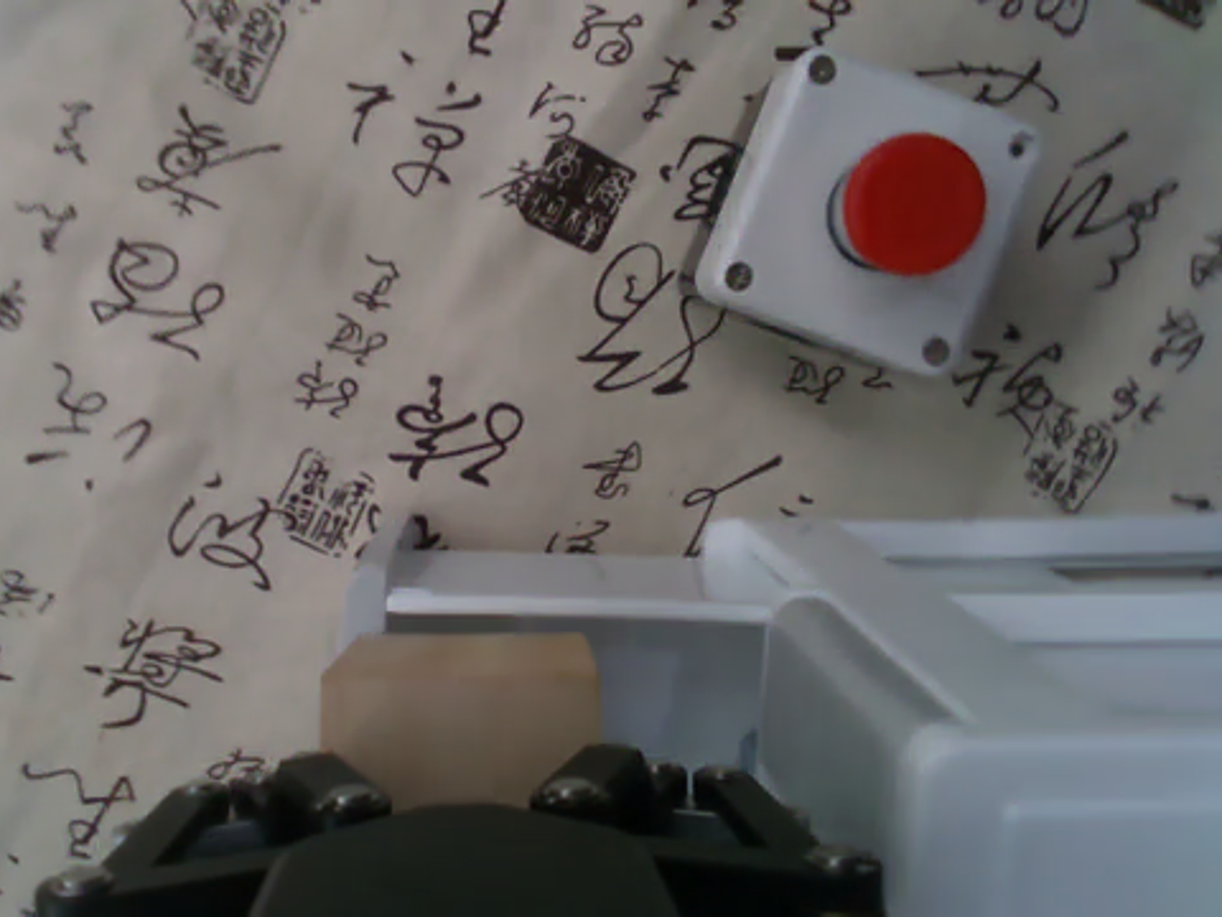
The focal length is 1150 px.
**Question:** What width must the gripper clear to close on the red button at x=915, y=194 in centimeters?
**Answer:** 3.2

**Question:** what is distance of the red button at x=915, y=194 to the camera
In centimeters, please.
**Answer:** 26.8

